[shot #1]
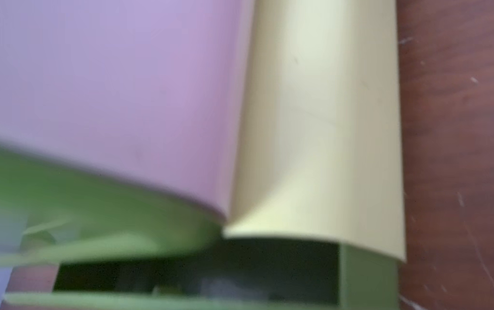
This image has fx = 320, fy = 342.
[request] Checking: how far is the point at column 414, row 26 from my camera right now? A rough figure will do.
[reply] 14 cm.
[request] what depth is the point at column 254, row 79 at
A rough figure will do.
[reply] 9 cm.
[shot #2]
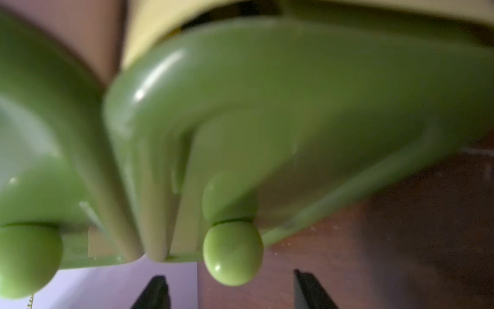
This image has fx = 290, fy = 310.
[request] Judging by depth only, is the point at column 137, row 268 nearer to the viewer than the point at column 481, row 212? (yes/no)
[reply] No.
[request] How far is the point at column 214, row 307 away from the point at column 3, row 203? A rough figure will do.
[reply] 37 cm.
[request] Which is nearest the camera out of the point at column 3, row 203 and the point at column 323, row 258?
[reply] The point at column 3, row 203.
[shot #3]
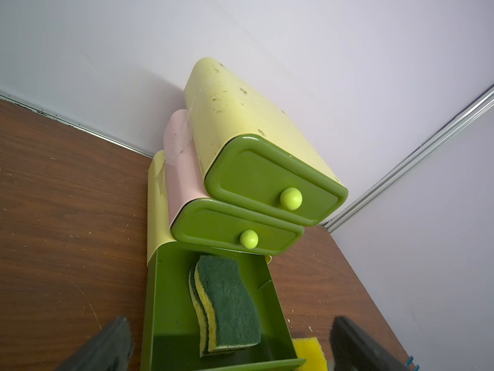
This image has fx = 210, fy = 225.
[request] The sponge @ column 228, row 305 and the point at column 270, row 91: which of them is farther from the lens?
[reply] The point at column 270, row 91.
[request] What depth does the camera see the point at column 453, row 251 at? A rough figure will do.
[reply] 61 cm.
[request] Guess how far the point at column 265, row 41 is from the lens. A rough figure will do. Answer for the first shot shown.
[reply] 10 cm.
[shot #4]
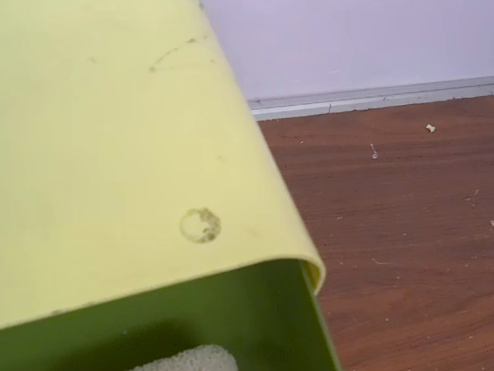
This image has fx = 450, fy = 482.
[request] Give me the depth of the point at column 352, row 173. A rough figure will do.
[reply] 44 cm.
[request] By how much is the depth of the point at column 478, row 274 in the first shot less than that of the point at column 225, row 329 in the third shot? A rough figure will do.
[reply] 15 cm.
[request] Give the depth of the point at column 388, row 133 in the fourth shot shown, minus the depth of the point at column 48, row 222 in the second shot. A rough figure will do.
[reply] 39 cm.
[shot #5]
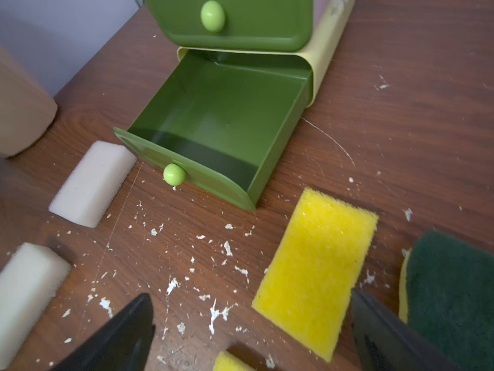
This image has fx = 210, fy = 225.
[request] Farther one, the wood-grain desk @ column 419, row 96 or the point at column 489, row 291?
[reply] The wood-grain desk @ column 419, row 96.
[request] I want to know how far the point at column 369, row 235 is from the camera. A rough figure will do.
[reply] 19 cm.
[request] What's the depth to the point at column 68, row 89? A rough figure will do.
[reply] 54 cm.
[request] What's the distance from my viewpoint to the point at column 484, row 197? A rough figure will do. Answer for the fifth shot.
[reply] 20 cm.
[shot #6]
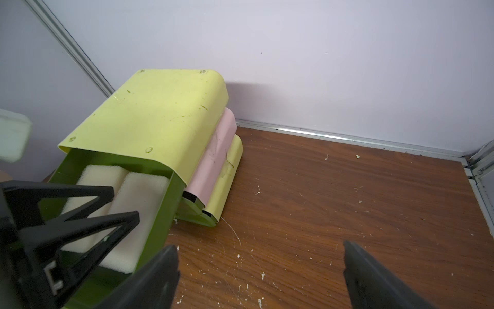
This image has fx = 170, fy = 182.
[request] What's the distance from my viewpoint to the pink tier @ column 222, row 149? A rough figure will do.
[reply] 36 cm.
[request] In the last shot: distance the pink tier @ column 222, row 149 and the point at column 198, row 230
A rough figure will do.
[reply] 18 cm.
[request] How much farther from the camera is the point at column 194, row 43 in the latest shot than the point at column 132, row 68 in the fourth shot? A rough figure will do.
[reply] 28 cm.
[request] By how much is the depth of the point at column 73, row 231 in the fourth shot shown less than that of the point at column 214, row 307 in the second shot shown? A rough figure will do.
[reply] 31 cm.
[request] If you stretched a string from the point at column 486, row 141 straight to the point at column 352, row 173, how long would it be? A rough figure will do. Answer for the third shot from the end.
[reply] 17 cm.
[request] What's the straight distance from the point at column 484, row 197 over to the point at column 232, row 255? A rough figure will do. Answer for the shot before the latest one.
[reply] 25 cm.
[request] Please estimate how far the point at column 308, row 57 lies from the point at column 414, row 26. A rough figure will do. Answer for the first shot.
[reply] 8 cm.
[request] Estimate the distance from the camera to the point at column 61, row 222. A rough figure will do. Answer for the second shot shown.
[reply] 10 cm.
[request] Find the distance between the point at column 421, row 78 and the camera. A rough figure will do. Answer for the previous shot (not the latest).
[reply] 27 cm.
